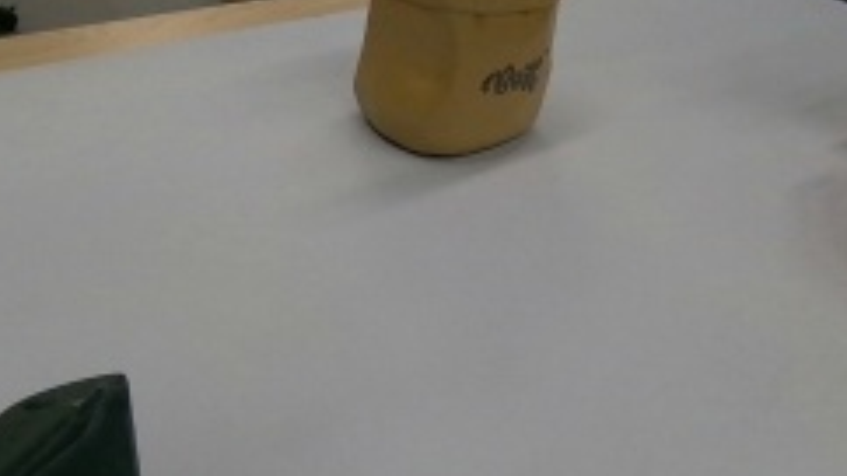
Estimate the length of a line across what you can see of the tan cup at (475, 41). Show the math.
Real size ≈ 7.4 cm
Opposite edges: (369, 22), (548, 55)
Apparent size = √((548 - 369)² + (55 - 22)²) = 182 px
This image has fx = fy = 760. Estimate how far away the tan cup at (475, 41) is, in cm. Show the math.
Depth = focal length × real size / apparent size = 760 × 7.4 / 182 = 30.9 cm
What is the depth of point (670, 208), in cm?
30.9
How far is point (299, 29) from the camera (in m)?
0.420
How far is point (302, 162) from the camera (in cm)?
30.7
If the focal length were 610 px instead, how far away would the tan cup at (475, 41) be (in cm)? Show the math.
Depth = focal length × real size / apparent size = 610 × 7.4 / 182 = 24.8 cm
